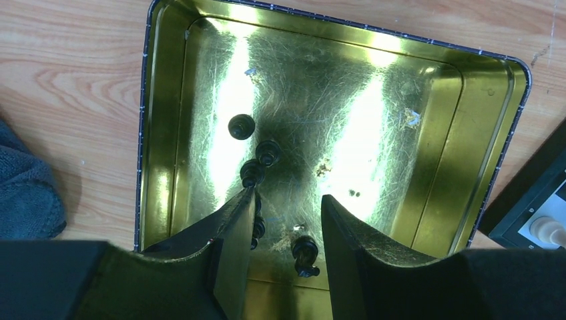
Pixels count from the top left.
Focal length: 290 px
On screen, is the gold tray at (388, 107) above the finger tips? yes
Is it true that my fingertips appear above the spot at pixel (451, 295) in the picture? yes
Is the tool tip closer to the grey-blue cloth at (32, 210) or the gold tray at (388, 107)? gold tray
